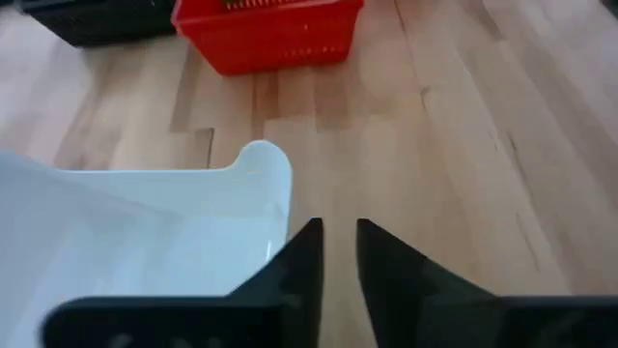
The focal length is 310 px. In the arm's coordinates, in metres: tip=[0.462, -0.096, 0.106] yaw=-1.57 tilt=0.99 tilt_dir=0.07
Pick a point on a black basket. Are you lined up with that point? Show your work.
Black basket: pixel (91, 22)
Going straight down, the gripper lands at: (346, 300)
Error right in the picture ≈ -0.248 m
Error up in the picture ≈ 0.274 m
Picture right, in the arm's axes = (cos(yaw), sin(yaw)) = (cos(-1.57), sin(-1.57)) = (0.001, -1.000)
Picture up, in the arm's axes = (-sin(yaw), cos(yaw)) = (1.000, 0.001)
Move = error right × picture right + error up × picture up = -0.248 × (0.001, -1.000) + 0.274 × (1.000, 0.001) = (0.274, 0.248) m
Goal = tip + move = (0.462, -0.096) + (0.274, 0.248) = (0.736, 0.152) m
Length of the move = √(0.274² + 0.248²) = 0.370 m
Lined up (within 0.02 m)? 0.370 ≥ 0.02, so no
